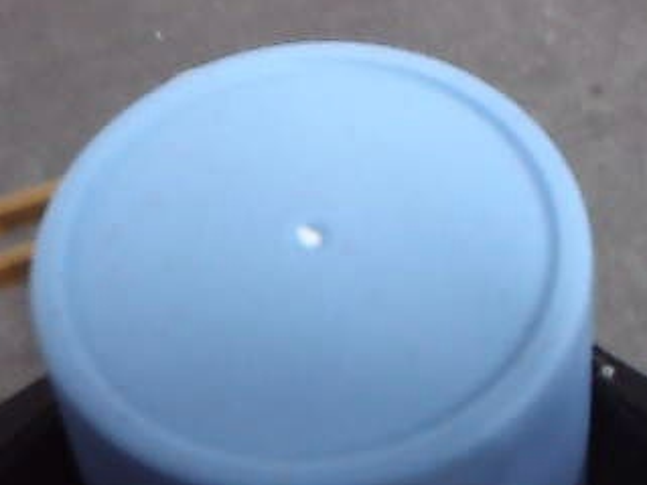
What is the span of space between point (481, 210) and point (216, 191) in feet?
0.09

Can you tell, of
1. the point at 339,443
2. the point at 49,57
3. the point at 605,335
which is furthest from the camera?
the point at 49,57

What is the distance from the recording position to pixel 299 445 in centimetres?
8.1

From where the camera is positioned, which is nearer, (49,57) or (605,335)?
(605,335)

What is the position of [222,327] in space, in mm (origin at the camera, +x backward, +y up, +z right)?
(-87, -8, -10)

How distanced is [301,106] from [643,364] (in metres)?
0.28

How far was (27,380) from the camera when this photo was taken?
346 millimetres

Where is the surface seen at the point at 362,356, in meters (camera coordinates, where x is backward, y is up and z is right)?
(-0.085, -0.010, 0.004)

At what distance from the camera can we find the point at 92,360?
86mm

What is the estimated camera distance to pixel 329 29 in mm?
493

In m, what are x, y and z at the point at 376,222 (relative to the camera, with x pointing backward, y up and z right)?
(-0.093, 0.002, 0.005)

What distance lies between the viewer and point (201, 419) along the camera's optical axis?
8.3cm

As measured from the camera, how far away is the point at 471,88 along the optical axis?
0.337 feet

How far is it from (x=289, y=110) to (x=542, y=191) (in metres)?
0.03

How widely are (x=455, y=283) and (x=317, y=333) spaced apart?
0.047 feet

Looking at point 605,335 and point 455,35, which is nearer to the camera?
point 605,335

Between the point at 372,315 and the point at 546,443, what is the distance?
0.02 meters

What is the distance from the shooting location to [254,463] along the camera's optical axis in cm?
8.0

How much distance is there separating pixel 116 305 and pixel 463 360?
3.3 cm

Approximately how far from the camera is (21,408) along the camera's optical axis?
11.1 cm

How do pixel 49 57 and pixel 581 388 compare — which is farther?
pixel 49 57

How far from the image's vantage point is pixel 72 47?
1.590 ft

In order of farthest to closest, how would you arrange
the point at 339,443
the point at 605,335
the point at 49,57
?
the point at 49,57, the point at 605,335, the point at 339,443
